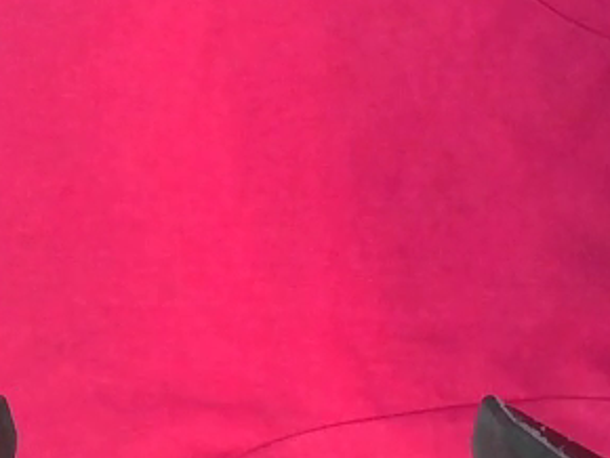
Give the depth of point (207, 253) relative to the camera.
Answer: 33.1 centimeters.
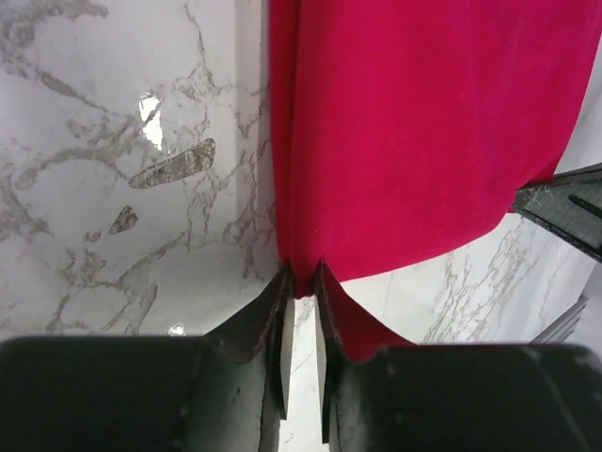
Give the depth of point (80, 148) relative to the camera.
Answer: 9.1 centimeters.
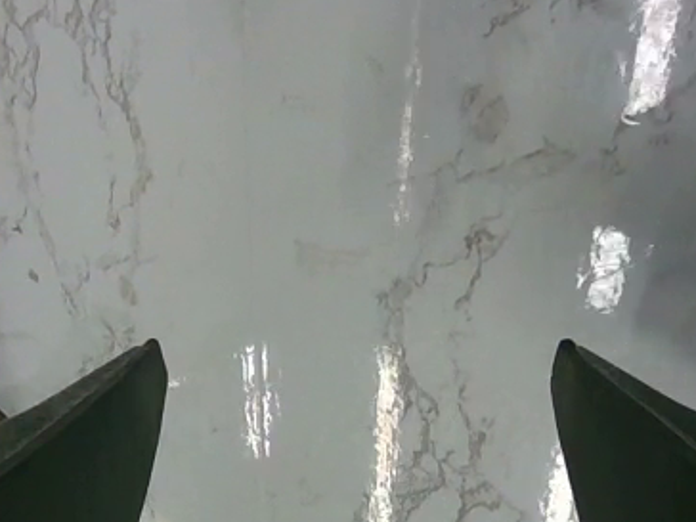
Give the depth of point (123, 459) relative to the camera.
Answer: 12.5 centimeters.
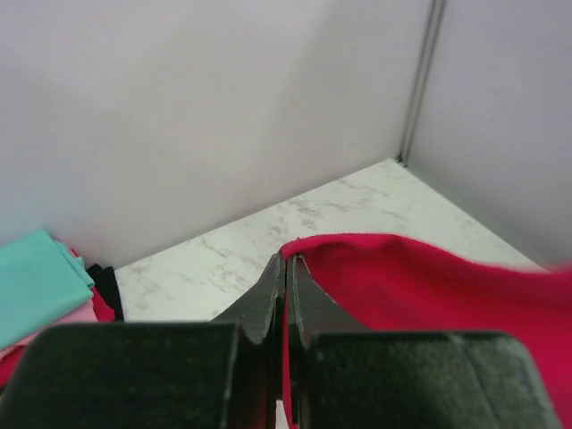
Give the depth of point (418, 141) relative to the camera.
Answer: 104.6 centimeters.
